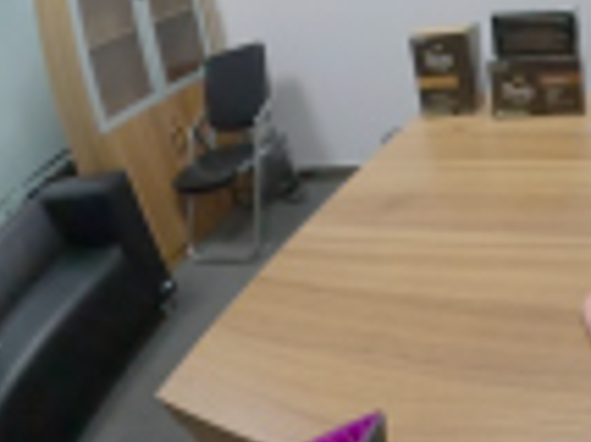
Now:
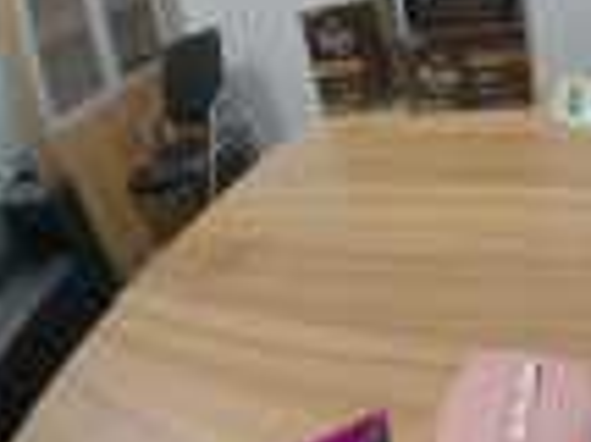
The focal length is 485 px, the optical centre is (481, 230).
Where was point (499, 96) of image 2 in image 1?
[561, 106]
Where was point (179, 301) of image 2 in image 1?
[362, 229]
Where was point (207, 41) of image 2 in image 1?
[252, 54]
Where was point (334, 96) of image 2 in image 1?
[431, 103]
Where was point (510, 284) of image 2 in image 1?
out of view
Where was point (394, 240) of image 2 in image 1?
[516, 190]
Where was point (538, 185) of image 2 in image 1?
out of view
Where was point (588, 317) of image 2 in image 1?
out of view
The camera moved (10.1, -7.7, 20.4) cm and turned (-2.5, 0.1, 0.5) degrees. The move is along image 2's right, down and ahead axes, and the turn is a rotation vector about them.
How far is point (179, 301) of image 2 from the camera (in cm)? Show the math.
In image 1: (362, 229)
Lens distortion: too large to triangulate
Depth ≈ 32.0 cm
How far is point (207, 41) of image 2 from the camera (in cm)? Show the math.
In image 1: (252, 54)
Lens distortion: too large to triangulate
Depth ≈ 166.2 cm
